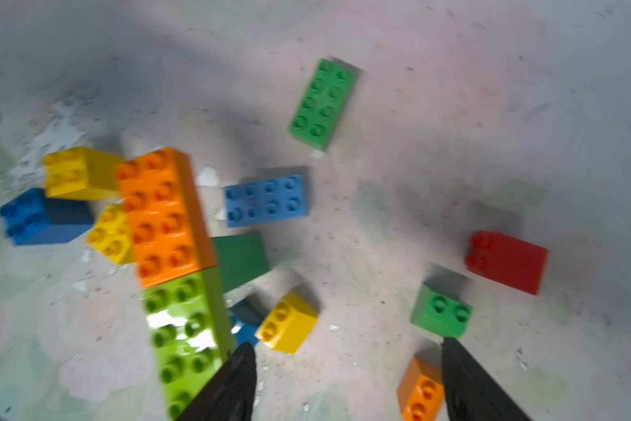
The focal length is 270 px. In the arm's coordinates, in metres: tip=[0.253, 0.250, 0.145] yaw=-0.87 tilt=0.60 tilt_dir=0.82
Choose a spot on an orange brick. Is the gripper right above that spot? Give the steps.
Orange brick: at (173, 242)
Going straight down, the gripper lands at: (356, 283)
Offset right in the image ~ -0.089 m
Offset up in the image ~ 0.034 m
Image right, in the arm's axes = (cos(yaw), sin(yaw)) = (cos(-0.87), sin(-0.87)) = (0.645, -0.764)
Image up, in the arm's axes = (-sin(yaw), cos(yaw)) = (0.764, 0.645)
Move = offset right * image right + offset up * image up = -0.089 * (0.645, -0.764) + 0.034 * (0.764, 0.645) = (-0.031, 0.090) m
Goal = tip + move = (0.253, 0.250) + (-0.031, 0.090) = (0.222, 0.340) m
Length of the move = sqrt((-0.031)**2 + 0.090**2) = 0.095 m
Lined up (within 0.02 m)? 0.095 >= 0.02, so no
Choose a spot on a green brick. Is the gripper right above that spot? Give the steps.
Green brick: at (328, 91)
Going straight down, the gripper lands at: (356, 283)
Offset right in the image ~ -0.022 m
Offset up in the image ~ 0.147 m
Image right, in the arm's axes = (cos(yaw), sin(yaw)) = (cos(-0.87), sin(-0.87)) = (0.645, -0.764)
Image up, in the arm's axes = (-sin(yaw), cos(yaw)) = (0.764, 0.645)
Move = offset right * image right + offset up * image up = -0.022 * (0.645, -0.764) + 0.147 * (0.764, 0.645) = (0.098, 0.112) m
Goal = tip + move = (0.253, 0.250) + (0.098, 0.112) = (0.351, 0.362) m
Length of the move = sqrt(0.098**2 + 0.112**2) = 0.149 m
Lined up (within 0.02 m)? 0.149 >= 0.02, so no
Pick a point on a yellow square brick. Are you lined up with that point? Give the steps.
Yellow square brick: at (81, 168)
Going straight down, the gripper lands at: (356, 283)
Offset right in the image ~ -0.211 m
Offset up in the image ~ 0.084 m
Image right, in the arm's axes = (cos(yaw), sin(yaw)) = (cos(-0.87), sin(-0.87)) = (0.645, -0.764)
Image up, in the arm's axes = (-sin(yaw), cos(yaw)) = (0.764, 0.645)
Move = offset right * image right + offset up * image up = -0.211 * (0.645, -0.764) + 0.084 * (0.764, 0.645) = (-0.072, 0.215) m
Goal = tip + move = (0.253, 0.250) + (-0.072, 0.215) = (0.181, 0.465) m
Length of the move = sqrt((-0.072)**2 + 0.215**2) = 0.227 m
Lined up (within 0.02 m)? 0.227 >= 0.02, so no
